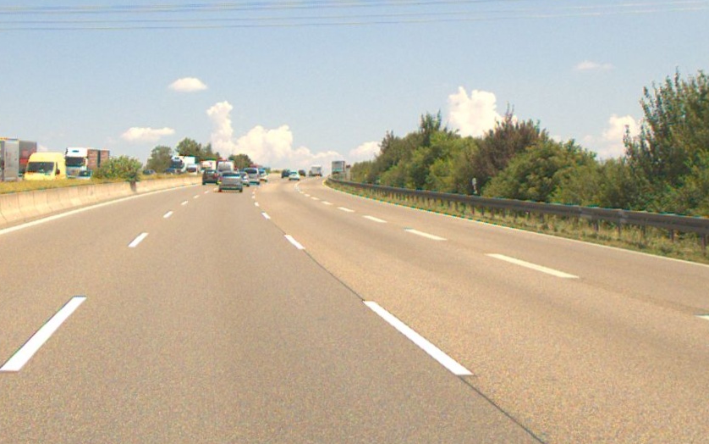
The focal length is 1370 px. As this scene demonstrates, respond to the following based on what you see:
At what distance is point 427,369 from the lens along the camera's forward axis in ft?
36.8

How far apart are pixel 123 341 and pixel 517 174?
152 ft

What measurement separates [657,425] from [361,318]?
20.8 ft

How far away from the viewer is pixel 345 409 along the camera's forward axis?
9.16 m

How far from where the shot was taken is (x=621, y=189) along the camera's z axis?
47.0 m

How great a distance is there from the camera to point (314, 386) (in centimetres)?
1016

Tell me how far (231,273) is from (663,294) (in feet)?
21.2

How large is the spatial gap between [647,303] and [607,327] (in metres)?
3.03

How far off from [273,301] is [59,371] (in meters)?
6.29

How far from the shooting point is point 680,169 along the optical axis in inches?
1662

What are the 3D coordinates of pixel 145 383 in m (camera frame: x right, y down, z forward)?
(-1.54, 1.13, 10.03)

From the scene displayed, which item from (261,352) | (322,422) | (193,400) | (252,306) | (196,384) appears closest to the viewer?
(322,422)

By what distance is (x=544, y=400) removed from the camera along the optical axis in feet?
31.9

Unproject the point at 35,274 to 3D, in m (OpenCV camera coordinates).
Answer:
(-4.77, 0.76, 20.22)

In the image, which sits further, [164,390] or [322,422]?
[164,390]

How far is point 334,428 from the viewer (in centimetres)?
857

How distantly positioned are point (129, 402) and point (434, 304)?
817 cm

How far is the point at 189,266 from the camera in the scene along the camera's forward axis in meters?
23.0

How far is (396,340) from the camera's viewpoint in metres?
13.0

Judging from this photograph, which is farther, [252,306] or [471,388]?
[252,306]

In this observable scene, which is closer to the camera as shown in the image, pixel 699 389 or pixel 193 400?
pixel 193 400

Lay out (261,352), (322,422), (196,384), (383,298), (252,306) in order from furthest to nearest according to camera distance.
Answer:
(383,298), (252,306), (261,352), (196,384), (322,422)

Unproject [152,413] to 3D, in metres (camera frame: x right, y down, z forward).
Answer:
(-1.30, 1.18, 8.75)
